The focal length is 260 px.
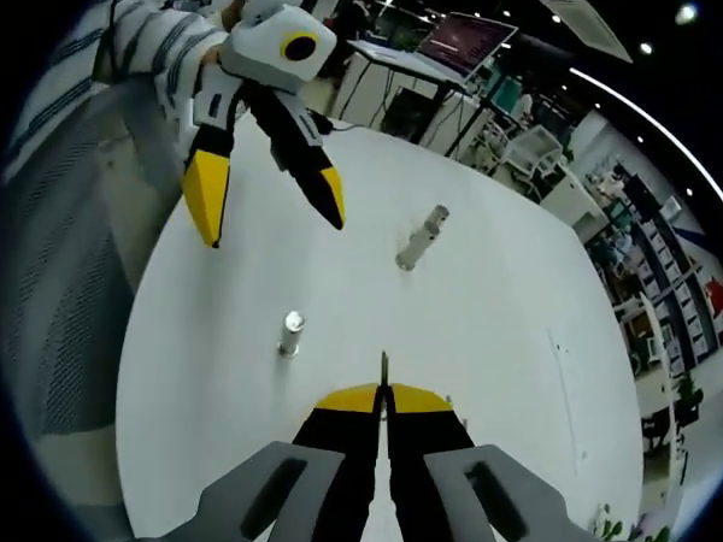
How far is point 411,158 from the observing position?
0.49 meters

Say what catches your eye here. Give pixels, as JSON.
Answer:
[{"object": "thin cotter pin", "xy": [384, 366]}]

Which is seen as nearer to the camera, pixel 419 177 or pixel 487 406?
pixel 487 406

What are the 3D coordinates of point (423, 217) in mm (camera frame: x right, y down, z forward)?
(94, -82, 378)

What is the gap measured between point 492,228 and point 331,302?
0.37 meters

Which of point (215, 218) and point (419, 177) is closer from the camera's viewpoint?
point (215, 218)

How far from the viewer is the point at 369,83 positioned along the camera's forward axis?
5.101 feet

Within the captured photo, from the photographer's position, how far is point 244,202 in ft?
0.90

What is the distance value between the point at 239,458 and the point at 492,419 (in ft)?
0.84

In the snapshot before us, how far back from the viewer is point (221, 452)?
0.14m

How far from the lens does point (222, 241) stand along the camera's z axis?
0.781ft

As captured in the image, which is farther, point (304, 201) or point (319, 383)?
point (304, 201)

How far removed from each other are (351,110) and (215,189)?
6.808ft

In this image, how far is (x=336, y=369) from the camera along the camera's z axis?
21.0 centimetres

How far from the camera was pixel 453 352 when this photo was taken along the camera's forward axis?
26.1 centimetres

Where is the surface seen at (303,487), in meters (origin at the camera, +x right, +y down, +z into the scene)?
(-0.015, 0.051, 0.043)

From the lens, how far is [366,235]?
313 millimetres

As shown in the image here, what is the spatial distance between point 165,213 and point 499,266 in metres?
0.49
